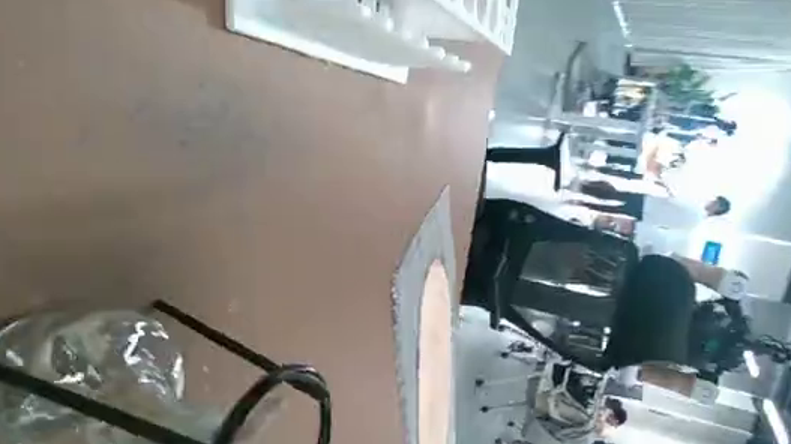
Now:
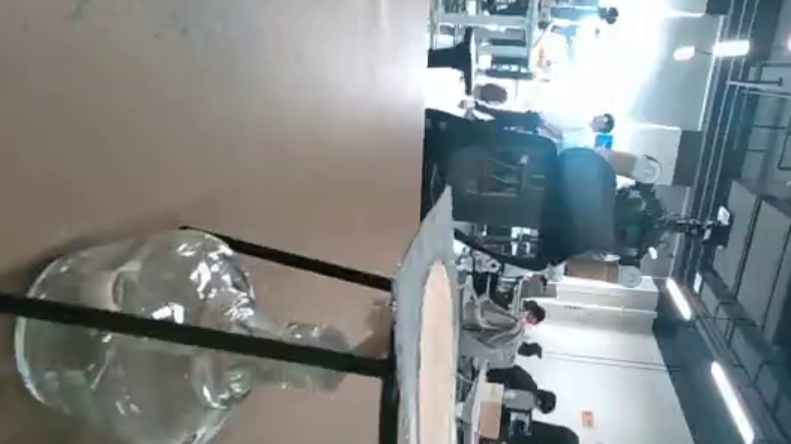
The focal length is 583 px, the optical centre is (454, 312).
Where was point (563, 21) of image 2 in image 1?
[678, 129]
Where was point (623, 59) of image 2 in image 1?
[740, 170]
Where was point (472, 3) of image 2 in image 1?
[590, 105]
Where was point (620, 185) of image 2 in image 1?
[704, 297]
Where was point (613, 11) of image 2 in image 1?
[732, 124]
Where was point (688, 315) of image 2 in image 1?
[785, 443]
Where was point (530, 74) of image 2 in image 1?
[641, 175]
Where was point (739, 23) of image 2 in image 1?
out of view
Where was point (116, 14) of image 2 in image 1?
[119, 136]
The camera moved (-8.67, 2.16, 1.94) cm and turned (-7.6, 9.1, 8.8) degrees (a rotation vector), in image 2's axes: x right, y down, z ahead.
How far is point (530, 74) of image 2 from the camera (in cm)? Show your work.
Match in image 1: (641, 175)
Lens distortion: small
With the camera's turn undone = (641, 175) rotated by (7.6, -9.1, -8.8) degrees = (520, 76)
Disparity in x = 520 - 530 = -10 px
Pixels from centre = 520 - 454 = 66 px
Depth = (focal length * move right - pixels from centre * move ahead) / disparity = (583 * (-8.67) - 66 * 1.94) / (-10) = (-5054.61 - 128.04) / (-10) = -5182.65 / (-10) = 518.3 cm
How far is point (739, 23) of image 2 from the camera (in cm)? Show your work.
Match in image 1: out of view, so can't triangulate
Depth ~ 538.9 cm
